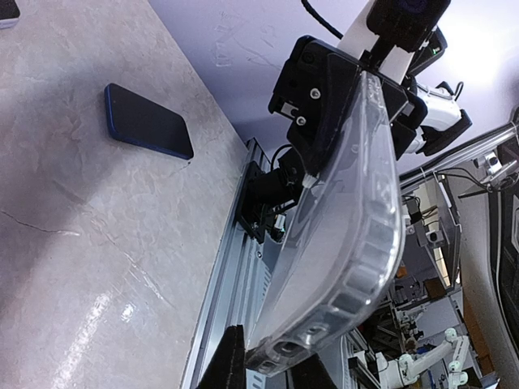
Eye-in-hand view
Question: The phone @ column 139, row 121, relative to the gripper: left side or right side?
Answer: Left

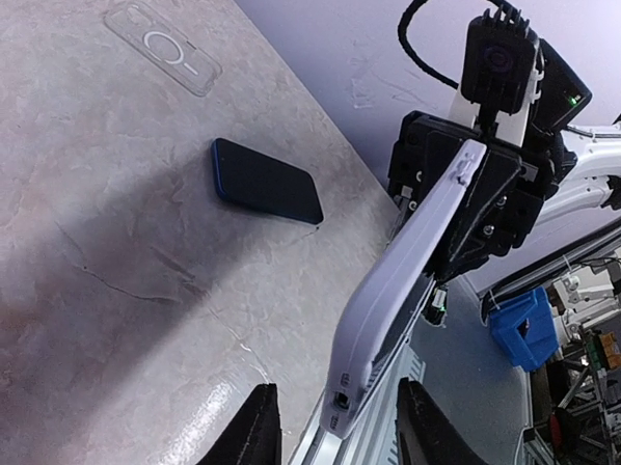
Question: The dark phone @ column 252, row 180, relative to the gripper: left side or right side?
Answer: Left

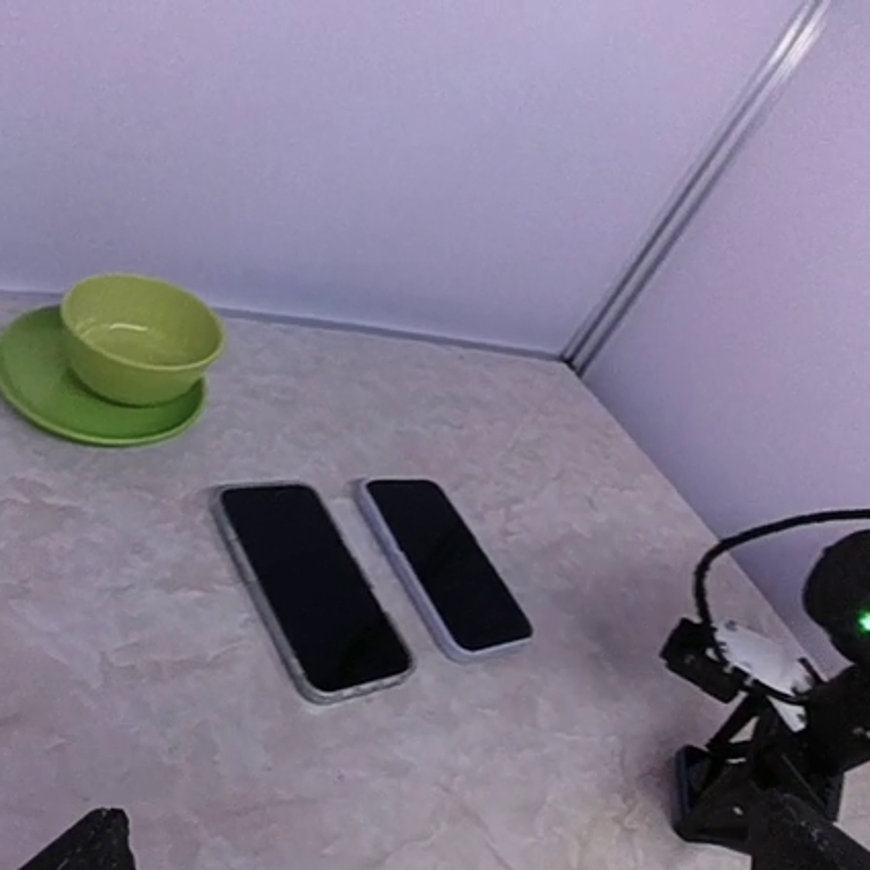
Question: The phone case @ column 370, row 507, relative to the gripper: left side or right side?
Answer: Left

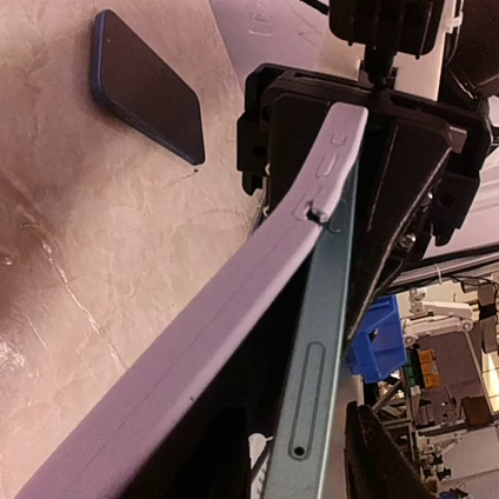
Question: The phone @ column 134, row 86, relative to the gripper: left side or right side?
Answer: Left

